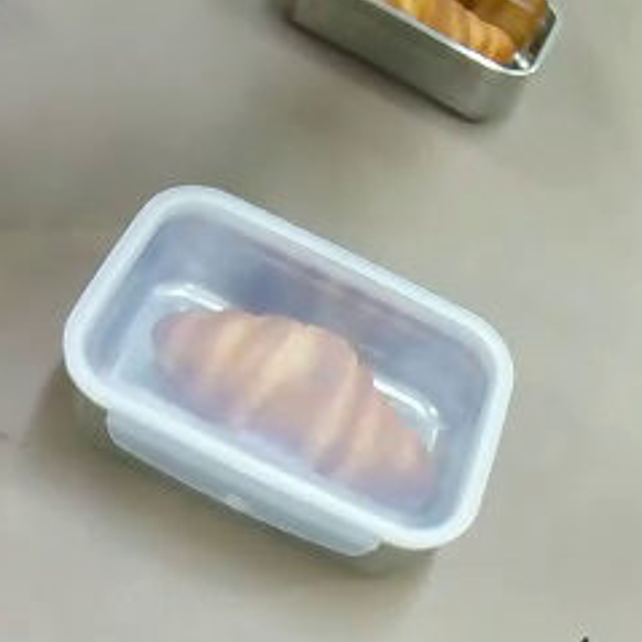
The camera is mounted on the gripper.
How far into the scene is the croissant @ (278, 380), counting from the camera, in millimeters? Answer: 443
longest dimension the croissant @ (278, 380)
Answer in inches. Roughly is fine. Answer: 6
